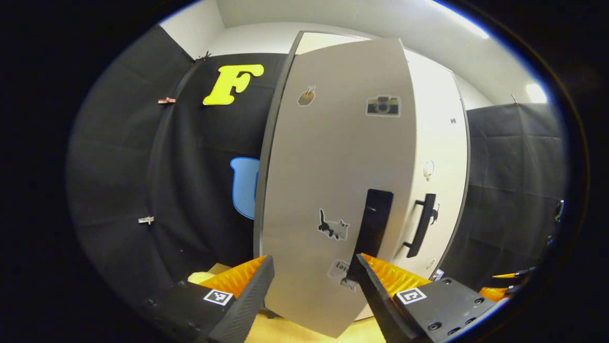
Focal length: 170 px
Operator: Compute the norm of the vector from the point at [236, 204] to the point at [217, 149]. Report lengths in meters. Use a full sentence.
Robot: A string stretched from the point at [236, 204] to the point at [217, 149] would measure 0.298 m.
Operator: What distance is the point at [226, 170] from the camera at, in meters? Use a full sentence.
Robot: The distance from the camera to the point at [226, 170] comes out to 0.689 m.
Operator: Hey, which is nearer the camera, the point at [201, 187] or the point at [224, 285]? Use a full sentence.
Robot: Measured from the camera, the closer of the point at [201, 187] and the point at [224, 285] is the point at [224, 285].
